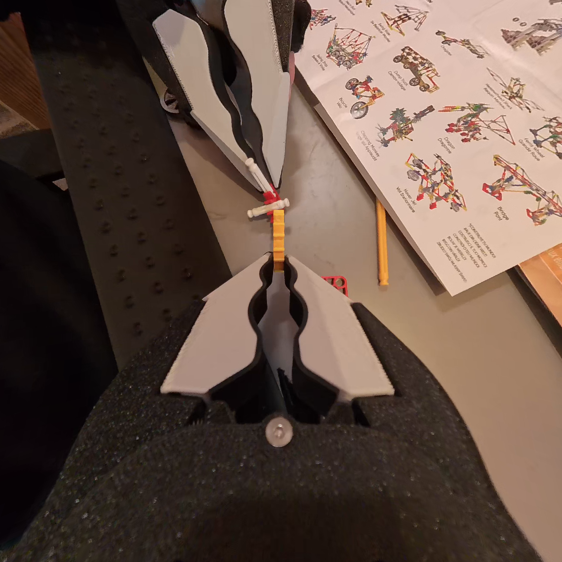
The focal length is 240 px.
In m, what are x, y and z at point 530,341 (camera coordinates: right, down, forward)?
(0.161, 0.039, 0.152)

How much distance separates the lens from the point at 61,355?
17.5cm

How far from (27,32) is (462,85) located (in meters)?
0.40

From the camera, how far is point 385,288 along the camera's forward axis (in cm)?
16.9

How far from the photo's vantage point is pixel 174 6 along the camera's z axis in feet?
0.41

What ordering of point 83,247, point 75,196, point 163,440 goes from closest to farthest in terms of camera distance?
point 163,440 < point 75,196 < point 83,247

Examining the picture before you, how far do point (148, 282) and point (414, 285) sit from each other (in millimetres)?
190

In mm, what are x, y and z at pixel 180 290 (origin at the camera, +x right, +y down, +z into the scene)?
(-71, 6, 166)

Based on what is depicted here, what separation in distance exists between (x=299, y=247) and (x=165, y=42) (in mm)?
140

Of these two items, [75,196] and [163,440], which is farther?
[75,196]

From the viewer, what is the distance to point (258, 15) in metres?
0.12

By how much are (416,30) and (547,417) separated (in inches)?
11.47

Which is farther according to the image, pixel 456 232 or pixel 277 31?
pixel 456 232

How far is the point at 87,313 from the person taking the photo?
19.7 cm

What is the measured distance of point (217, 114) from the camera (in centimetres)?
14.4

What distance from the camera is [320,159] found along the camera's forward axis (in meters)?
0.19

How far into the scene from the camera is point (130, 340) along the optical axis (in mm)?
163
